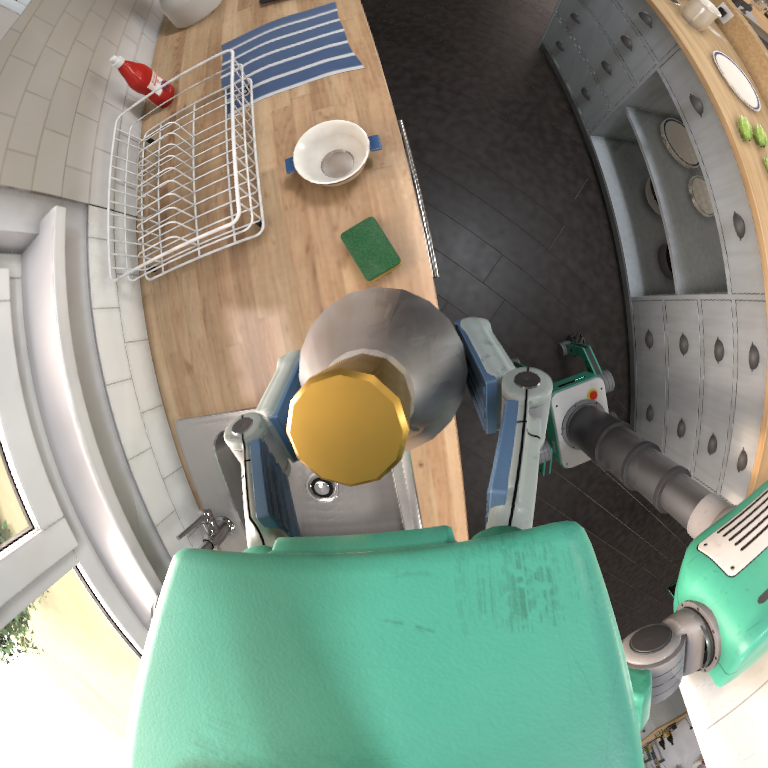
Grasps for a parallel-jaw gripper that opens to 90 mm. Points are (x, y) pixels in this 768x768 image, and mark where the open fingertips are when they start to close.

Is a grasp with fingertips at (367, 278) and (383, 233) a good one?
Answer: No

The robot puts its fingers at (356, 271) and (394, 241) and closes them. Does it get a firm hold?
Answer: Yes

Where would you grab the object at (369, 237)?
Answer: [[350, 264], [393, 237]]

